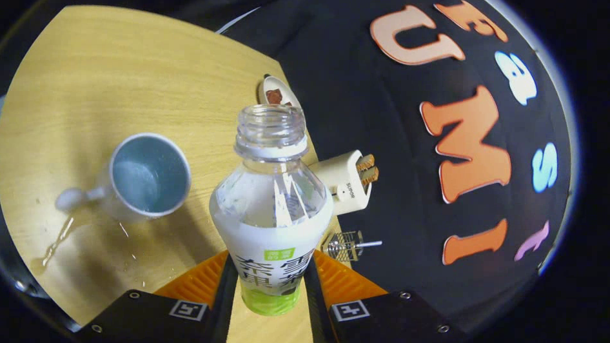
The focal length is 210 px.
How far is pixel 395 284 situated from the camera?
655 mm

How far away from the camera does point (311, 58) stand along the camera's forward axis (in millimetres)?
699

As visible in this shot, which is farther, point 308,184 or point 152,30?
point 152,30

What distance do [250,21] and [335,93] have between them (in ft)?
2.01

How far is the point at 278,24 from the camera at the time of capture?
706mm

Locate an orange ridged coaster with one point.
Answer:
(341, 277)

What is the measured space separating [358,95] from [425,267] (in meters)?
0.73

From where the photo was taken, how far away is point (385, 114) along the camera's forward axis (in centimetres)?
61.4

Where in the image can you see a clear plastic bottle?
(272, 196)

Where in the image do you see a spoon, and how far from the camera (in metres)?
(277, 95), 0.567 metres

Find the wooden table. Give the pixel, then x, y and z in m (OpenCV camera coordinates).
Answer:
(112,73), at (-0.294, -0.179, 0.190)

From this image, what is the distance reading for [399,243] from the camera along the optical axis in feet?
2.09

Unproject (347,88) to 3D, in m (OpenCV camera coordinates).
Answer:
(0.152, -0.320, 0.658)

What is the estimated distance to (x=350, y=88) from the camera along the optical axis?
65.4 cm

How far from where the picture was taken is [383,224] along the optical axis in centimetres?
65.7

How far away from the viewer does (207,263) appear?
115mm

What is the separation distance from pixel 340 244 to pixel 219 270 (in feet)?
1.55

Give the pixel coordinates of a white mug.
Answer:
[147,175]

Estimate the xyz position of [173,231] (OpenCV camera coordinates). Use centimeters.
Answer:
(-18.1, 10.0, 24.4)

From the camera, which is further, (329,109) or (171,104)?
(329,109)

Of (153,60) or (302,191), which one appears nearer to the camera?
(302,191)

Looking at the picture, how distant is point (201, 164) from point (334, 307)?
0.33 meters

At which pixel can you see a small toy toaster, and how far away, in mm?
[348, 180], 410 mm
